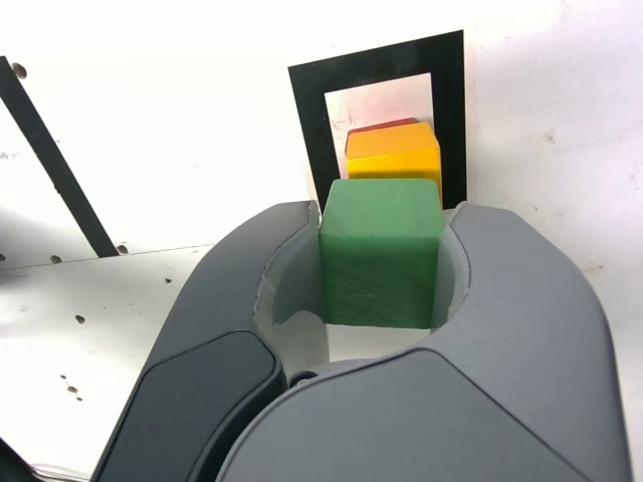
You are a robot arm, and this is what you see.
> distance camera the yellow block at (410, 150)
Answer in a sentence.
I'd estimate 16.7 centimeters.
